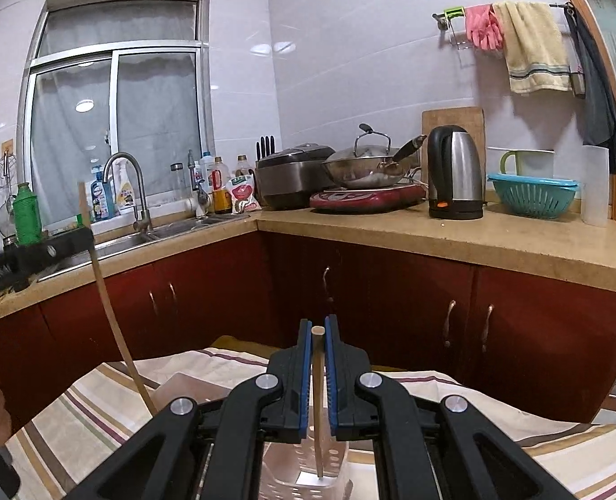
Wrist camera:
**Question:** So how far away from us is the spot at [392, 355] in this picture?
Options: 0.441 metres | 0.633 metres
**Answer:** 0.633 metres

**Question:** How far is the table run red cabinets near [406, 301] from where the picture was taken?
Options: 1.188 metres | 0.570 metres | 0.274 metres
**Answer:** 0.570 metres

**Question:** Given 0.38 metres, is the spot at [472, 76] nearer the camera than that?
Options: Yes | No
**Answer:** No

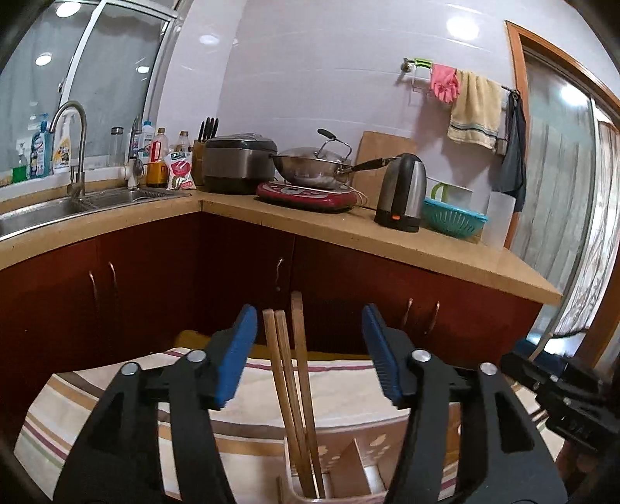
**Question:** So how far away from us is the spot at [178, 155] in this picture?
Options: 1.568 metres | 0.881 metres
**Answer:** 0.881 metres

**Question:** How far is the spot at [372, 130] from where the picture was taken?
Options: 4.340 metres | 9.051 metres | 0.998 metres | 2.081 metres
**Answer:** 0.998 metres

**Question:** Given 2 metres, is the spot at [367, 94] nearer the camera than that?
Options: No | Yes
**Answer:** Yes

